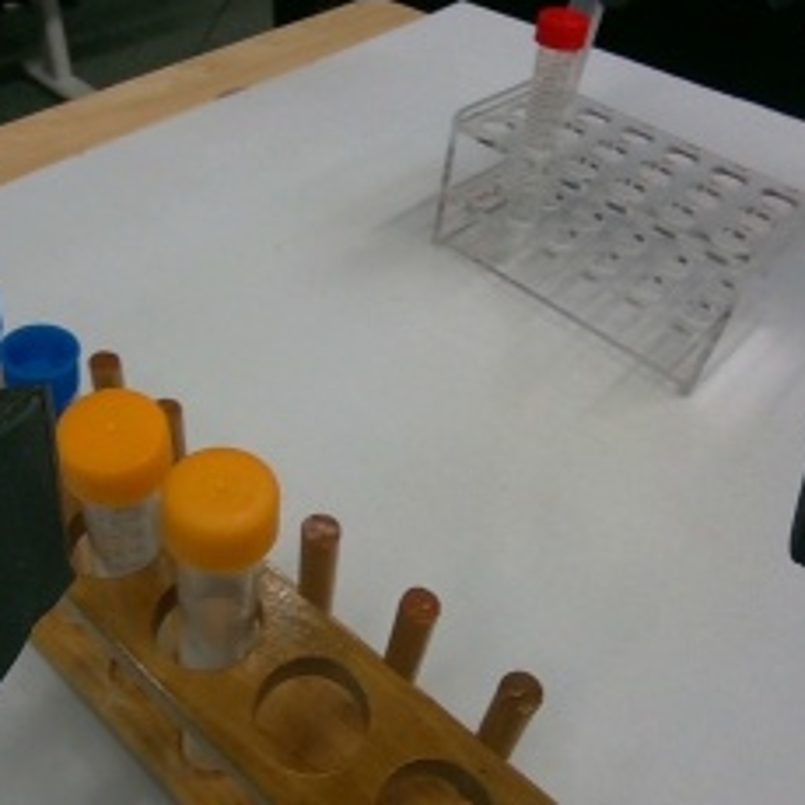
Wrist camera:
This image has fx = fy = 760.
relative to the orange cap at (218, 495), is the red cap at (561, 19) left or right in the picture?
right
The red cap at (561, 19) is where the orange-capped tube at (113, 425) has to end up. Which way does it move, left or right?
right
Is the orange cap at (218, 495) too wide to be grasped by fingers that can open only to 1.8 inches? Return a boolean.
false
Which direction in the image, down or up, should the orange-capped tube be moved toward the red cap at (561, 19)?
up
From where the camera sits, is the orange-capped tube farther or closer than the red cap at (561, 19)?
closer
What depth direction, closer to the camera or farther from it, takes the red cap at (561, 19) to the orange cap at (218, 495)?
closer
Say whether the orange cap at (218, 495) appears up or down from the red cap at (561, 19) in the image.
down
